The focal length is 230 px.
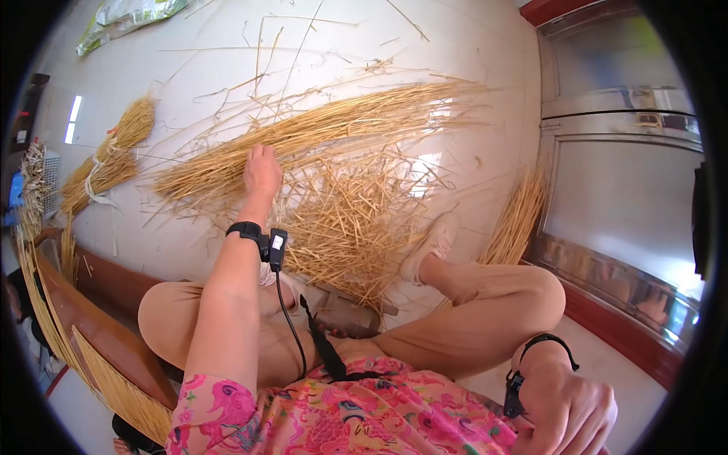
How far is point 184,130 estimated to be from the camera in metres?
0.505

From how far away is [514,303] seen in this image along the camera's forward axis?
0.864 ft

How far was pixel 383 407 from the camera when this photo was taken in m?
0.199

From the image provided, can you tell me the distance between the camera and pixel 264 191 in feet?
1.344

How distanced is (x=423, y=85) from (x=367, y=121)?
0.214m

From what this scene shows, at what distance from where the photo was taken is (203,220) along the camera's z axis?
566mm

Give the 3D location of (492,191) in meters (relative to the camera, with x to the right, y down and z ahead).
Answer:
(0.449, -0.098, 0.669)

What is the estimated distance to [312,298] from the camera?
0.656 meters

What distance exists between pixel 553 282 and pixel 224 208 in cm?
73.2

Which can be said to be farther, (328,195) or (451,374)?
(328,195)

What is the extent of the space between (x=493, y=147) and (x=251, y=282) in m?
0.766

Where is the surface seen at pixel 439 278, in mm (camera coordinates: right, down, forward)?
(184, 126, 479)

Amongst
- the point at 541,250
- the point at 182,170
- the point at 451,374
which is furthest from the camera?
the point at 541,250

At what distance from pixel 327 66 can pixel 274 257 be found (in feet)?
1.701

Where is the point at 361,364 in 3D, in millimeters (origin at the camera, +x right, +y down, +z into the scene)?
(10, 241, 341)

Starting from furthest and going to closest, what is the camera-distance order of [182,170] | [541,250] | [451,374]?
[541,250] > [182,170] > [451,374]

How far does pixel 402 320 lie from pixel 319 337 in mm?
399

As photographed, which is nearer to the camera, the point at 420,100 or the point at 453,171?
the point at 420,100

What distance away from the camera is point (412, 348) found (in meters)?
0.380

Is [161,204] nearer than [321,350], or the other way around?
[321,350]

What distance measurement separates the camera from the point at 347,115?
54.0 cm

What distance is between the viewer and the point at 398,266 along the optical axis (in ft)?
2.182

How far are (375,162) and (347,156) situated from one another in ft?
0.257
